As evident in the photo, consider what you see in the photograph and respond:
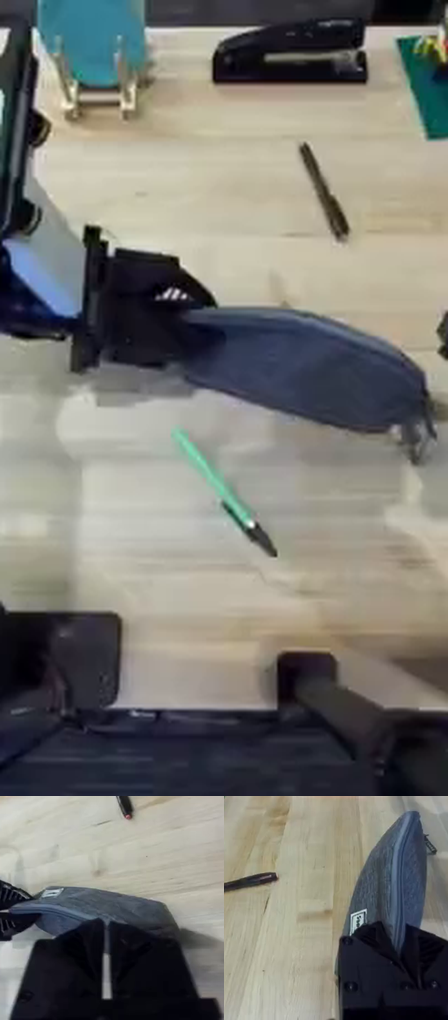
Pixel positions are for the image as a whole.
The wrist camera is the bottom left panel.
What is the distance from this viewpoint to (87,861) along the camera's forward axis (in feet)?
1.362

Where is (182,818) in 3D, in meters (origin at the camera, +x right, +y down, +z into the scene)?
(0.095, -0.122, 0.351)

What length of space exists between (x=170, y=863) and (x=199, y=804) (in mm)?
88

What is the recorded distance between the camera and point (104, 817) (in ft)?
1.359

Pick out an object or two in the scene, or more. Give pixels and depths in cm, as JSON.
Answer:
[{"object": "bag", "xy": [101, 907], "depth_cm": 29.1}]

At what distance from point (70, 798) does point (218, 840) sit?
27.2 centimetres

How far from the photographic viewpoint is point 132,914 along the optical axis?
0.287m

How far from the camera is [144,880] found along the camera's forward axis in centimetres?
36.1

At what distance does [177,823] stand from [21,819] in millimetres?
324

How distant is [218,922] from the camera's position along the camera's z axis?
30.8cm

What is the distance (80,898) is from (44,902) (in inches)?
1.92

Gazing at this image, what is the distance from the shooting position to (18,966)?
0.445 meters

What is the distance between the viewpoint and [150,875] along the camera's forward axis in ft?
1.177

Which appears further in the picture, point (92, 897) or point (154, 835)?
point (154, 835)

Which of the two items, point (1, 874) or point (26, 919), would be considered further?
point (1, 874)

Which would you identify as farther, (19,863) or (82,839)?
(19,863)

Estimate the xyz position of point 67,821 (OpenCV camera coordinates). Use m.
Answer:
(-0.080, -0.155, 0.452)

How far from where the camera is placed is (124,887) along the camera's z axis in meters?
0.375
